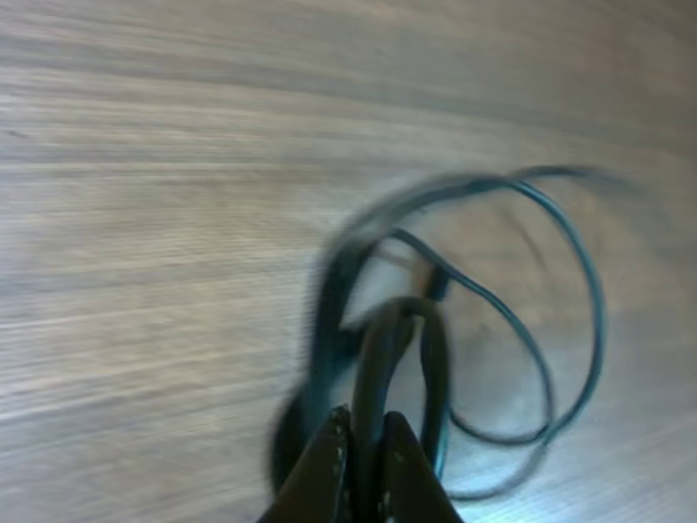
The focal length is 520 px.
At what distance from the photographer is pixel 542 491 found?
384mm

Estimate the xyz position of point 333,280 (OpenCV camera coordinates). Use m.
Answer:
(-0.008, 0.011, 0.304)

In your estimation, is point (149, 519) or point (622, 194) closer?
point (149, 519)

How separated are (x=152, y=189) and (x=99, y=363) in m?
0.086

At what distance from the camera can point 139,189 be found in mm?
255

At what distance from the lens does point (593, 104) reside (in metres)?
0.425

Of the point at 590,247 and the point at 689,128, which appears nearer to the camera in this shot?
the point at 590,247

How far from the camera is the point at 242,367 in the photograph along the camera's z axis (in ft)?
0.910

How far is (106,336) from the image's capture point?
247mm

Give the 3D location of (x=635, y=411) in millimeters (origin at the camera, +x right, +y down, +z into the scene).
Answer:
(251, 131, 442)

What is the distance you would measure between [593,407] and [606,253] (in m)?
0.127

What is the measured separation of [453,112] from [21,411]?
0.976ft

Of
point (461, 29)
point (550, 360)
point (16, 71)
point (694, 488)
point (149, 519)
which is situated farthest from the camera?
point (694, 488)

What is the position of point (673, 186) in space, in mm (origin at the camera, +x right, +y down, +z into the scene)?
(312, -72, 481)

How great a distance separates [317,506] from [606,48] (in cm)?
48.7

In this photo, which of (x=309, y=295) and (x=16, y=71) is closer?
(x=16, y=71)

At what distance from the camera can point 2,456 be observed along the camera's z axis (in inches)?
8.93

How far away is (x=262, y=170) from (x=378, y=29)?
12.3 centimetres

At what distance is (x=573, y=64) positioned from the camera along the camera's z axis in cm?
41.3

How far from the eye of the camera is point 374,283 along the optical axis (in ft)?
1.044

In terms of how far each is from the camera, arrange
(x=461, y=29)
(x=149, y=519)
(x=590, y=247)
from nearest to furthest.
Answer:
(x=149, y=519)
(x=461, y=29)
(x=590, y=247)

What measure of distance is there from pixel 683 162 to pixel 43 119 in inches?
20.87

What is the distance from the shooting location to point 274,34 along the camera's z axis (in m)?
0.290
